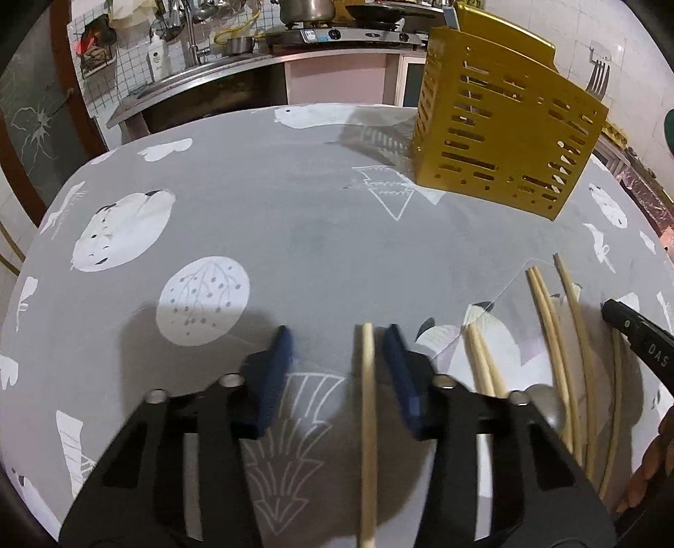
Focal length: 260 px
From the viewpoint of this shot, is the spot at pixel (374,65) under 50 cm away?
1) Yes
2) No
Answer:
2
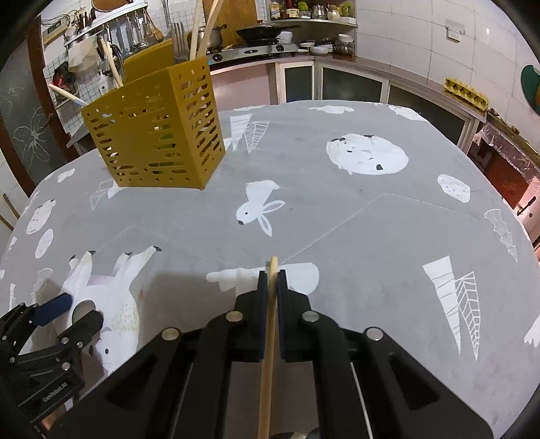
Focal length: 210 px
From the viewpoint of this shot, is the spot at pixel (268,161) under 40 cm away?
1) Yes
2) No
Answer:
1
